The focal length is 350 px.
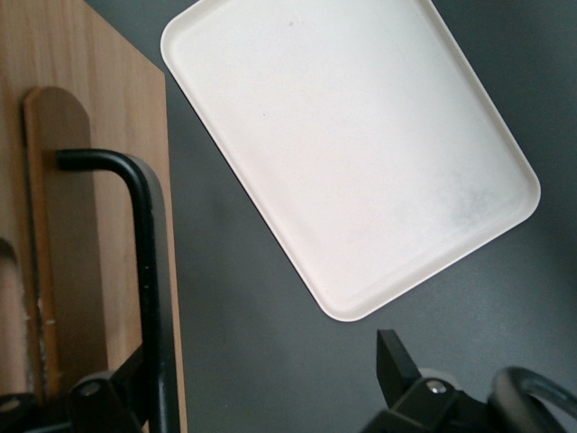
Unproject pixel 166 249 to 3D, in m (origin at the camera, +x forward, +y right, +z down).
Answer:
(0.125, -0.046, 0.012)

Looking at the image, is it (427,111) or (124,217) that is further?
(427,111)

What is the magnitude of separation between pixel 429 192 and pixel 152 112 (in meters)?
0.286

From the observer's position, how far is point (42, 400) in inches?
4.41

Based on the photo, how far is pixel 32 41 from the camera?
0.416ft

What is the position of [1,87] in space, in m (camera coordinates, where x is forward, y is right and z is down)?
(0.112, -0.095, -0.042)

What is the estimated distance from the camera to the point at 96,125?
16.0 centimetres

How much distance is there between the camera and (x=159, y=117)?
0.241m

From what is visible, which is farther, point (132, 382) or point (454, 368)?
point (454, 368)

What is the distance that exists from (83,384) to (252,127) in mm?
315

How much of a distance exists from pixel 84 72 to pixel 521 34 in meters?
0.410

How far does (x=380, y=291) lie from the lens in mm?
387

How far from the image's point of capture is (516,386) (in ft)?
0.312

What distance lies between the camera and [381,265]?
385mm

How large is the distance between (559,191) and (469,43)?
7.31 inches

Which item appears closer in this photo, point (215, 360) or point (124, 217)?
point (124, 217)

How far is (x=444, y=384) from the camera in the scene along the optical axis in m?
0.095

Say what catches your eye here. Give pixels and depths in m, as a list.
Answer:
- handle (149, 271): 0.118 m
